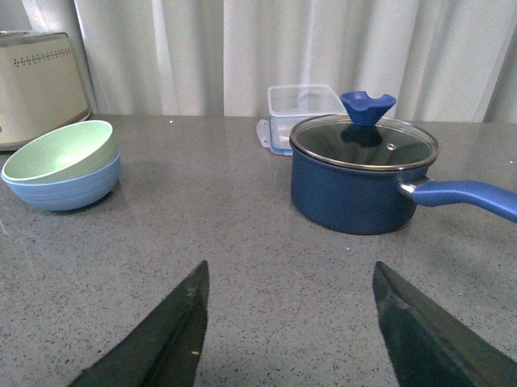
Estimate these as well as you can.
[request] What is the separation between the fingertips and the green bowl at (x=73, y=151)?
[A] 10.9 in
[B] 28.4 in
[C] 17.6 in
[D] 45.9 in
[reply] C
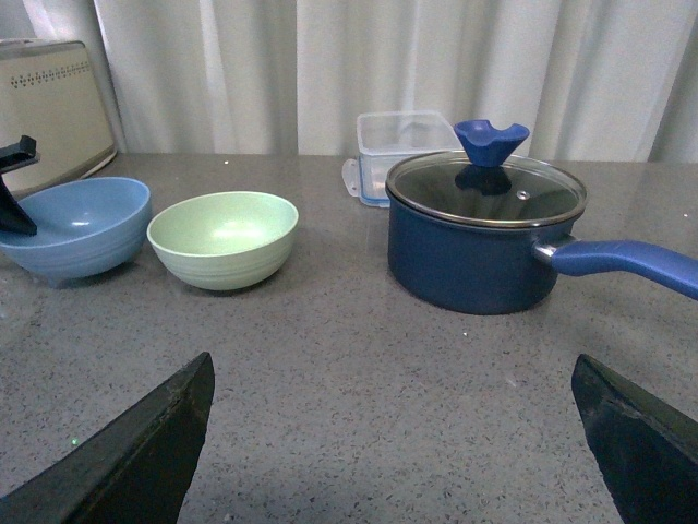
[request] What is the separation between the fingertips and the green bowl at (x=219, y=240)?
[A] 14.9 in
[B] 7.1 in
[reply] A
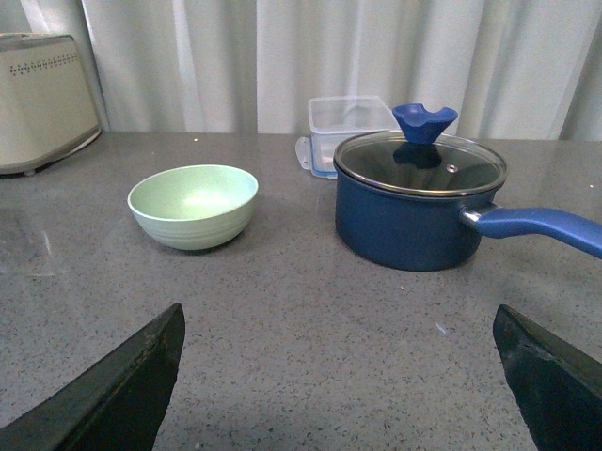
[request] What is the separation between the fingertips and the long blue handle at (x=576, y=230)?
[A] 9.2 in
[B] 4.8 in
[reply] A
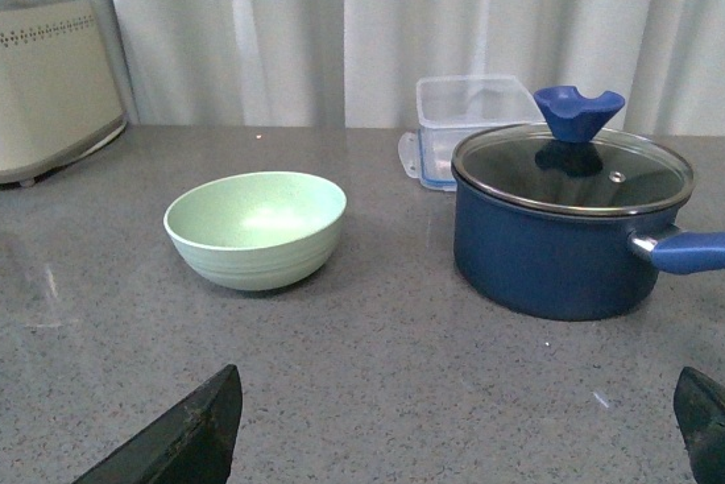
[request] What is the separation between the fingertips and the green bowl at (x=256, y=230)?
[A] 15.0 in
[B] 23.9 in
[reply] A
